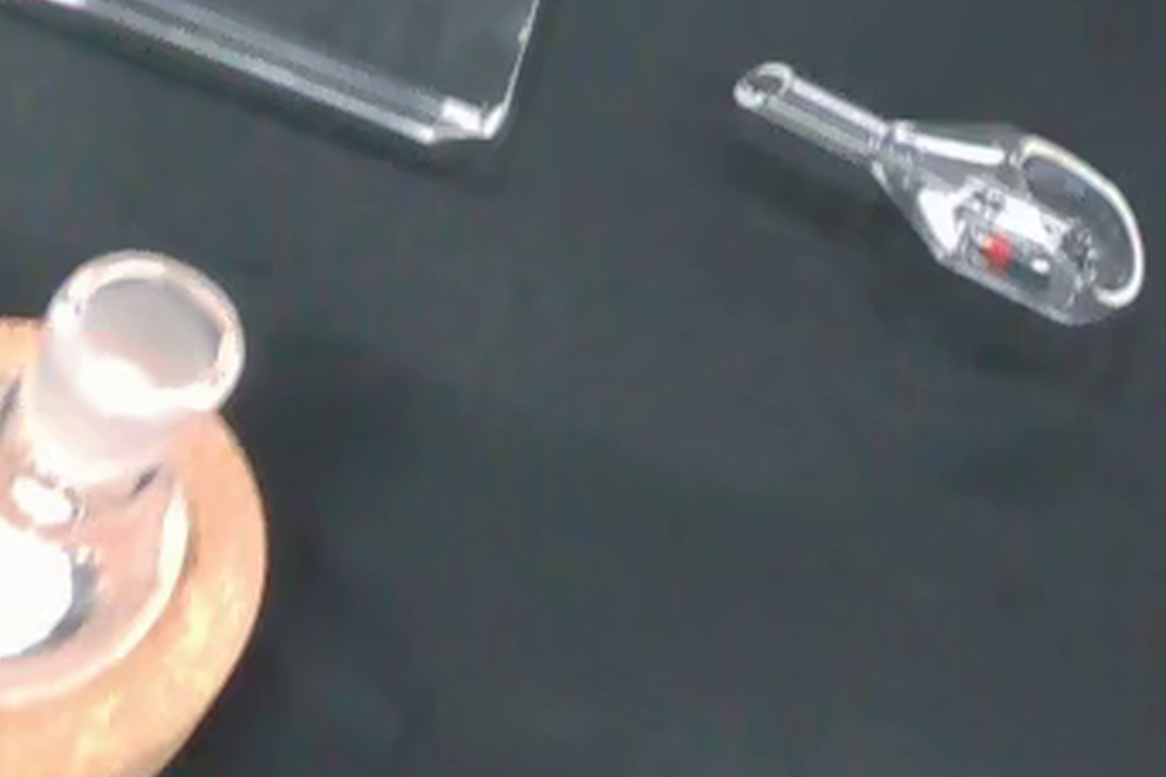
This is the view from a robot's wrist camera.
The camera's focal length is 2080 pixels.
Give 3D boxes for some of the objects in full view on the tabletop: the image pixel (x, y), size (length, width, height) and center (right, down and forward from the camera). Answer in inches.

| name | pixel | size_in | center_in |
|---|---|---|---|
| small clear glass flask | [1014, 212] | [4.2, 1.2, 0.8] | [3.4, -1.9, 19.0] |

